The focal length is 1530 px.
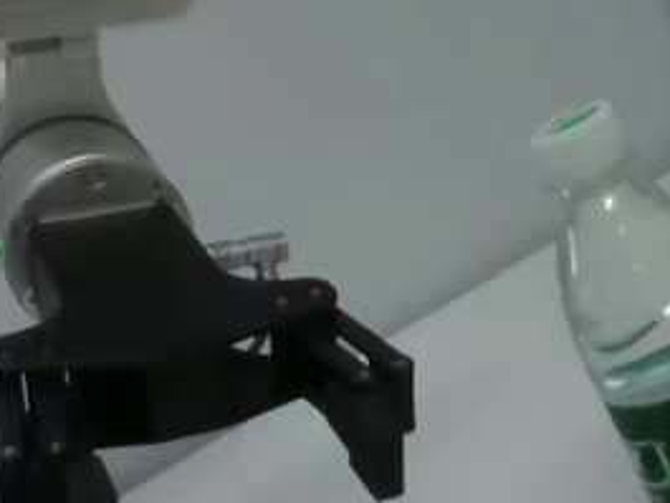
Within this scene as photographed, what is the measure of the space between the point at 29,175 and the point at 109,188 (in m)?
0.025

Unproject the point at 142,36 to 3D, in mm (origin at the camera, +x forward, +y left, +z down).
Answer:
(901, 113, -127)

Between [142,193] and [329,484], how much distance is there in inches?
13.83

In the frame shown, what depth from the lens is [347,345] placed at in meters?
0.454

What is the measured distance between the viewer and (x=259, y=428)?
0.917 m

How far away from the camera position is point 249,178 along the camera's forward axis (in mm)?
932

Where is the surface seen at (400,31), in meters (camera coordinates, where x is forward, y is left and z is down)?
(0.943, -0.041, -0.137)

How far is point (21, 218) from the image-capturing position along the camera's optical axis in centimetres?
47.1

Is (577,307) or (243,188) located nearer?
(577,307)

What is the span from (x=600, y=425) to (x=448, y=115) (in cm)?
30.5

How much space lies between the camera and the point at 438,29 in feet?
3.116

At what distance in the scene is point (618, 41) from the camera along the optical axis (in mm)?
985

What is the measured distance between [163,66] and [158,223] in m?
0.455

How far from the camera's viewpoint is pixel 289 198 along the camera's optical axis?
94.0 centimetres

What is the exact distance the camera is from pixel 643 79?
994 millimetres

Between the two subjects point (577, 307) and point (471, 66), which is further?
point (471, 66)

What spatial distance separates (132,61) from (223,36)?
56 millimetres

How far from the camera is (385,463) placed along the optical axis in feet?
1.454

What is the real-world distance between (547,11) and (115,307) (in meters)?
0.594

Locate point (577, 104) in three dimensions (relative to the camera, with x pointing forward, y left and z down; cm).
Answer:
(98.5, -15.8, -9.5)
